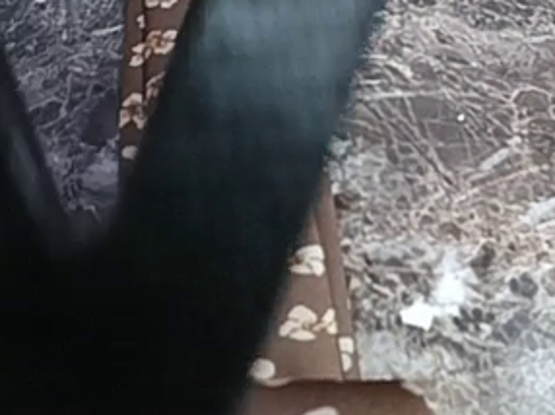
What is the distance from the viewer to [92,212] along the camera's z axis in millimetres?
143

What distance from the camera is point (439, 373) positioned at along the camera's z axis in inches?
4.67

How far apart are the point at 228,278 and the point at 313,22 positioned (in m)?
0.01

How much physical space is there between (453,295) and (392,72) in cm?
6.3

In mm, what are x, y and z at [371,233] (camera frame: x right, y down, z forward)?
(19, 6, 137)

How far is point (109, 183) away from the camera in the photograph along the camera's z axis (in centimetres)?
14.8

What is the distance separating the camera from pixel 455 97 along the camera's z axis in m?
0.16

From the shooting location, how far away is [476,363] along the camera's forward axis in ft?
0.39

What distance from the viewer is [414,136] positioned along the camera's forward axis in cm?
15.2

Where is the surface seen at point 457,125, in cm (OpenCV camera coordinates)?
(4.2, -1.9, 15.3)

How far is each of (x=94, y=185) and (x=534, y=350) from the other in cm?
10.1

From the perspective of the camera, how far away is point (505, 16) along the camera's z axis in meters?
0.17

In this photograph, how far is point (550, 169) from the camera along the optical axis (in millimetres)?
144

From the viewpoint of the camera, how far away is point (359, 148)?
150 mm

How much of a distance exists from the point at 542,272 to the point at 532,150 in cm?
3.2

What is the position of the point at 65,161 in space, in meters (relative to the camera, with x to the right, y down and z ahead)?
(-0.050, -0.010, 0.152)
